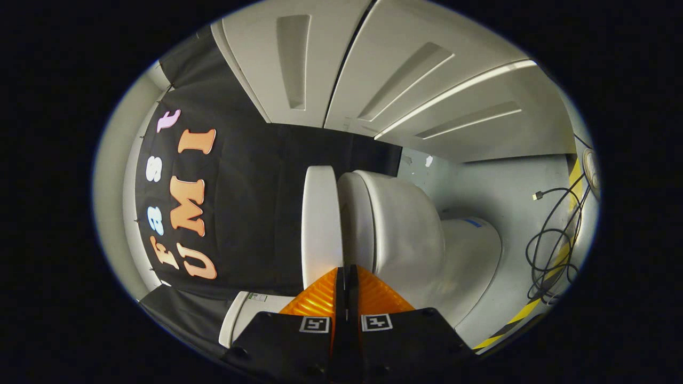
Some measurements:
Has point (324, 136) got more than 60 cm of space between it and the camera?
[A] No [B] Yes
[B]
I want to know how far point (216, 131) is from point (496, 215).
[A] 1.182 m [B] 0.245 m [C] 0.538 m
[A]
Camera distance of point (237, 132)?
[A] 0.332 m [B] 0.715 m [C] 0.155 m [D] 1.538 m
[B]
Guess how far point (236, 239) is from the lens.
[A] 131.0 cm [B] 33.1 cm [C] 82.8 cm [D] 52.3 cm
[C]
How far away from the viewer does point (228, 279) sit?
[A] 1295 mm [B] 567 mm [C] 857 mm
[C]
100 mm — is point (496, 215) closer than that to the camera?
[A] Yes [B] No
[B]
